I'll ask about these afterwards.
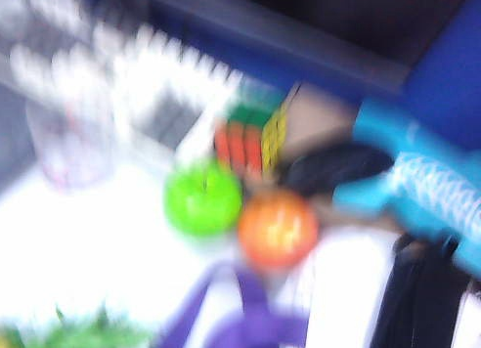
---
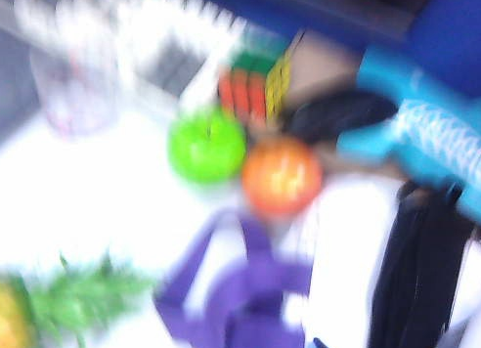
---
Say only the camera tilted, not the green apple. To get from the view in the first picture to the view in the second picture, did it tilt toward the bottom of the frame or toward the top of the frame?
toward the bottom of the frame
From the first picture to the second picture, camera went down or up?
down
